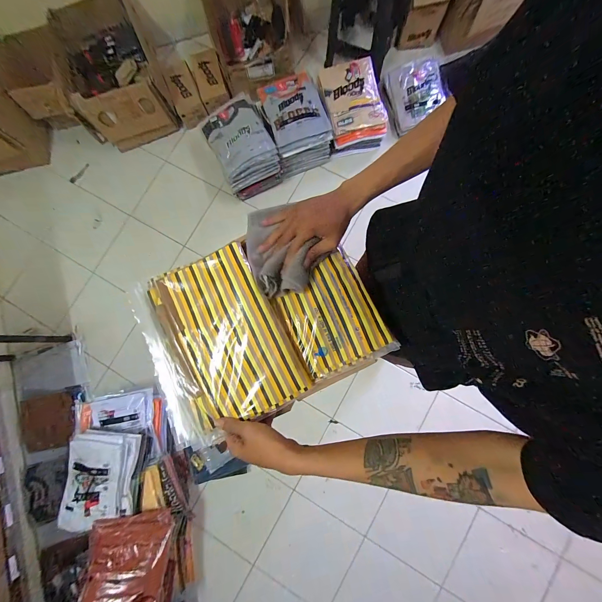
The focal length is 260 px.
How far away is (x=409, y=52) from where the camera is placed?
1464mm

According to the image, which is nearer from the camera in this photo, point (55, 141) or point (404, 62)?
point (404, 62)

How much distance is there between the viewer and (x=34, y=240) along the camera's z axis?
1.62m

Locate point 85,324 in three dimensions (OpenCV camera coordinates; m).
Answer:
(-1.216, 0.131, 1.491)

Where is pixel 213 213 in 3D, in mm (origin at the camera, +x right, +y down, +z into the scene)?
(-526, -521, 1579)

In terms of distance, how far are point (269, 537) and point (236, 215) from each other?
177.7 cm

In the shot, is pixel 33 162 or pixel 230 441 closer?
pixel 230 441

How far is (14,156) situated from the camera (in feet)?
5.42

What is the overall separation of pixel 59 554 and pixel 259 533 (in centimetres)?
93.7

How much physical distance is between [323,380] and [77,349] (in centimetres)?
169.8

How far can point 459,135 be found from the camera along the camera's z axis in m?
0.35

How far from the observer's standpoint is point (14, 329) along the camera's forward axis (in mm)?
1579

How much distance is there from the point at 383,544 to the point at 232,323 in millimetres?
1566

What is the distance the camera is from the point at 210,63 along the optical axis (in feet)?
5.21

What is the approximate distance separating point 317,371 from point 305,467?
0.14 m

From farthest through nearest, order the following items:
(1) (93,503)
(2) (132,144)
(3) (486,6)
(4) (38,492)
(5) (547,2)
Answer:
1. (2) (132,144)
2. (4) (38,492)
3. (3) (486,6)
4. (1) (93,503)
5. (5) (547,2)

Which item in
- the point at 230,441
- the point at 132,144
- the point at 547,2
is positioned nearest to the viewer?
the point at 547,2

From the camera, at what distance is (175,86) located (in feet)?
5.03

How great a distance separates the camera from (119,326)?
5.031 feet

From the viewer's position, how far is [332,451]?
14.00 inches

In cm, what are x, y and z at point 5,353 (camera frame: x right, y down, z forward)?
(-169.8, 30.1, 151.7)

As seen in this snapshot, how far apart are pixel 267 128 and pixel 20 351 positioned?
1.86m

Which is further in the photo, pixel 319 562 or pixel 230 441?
pixel 319 562
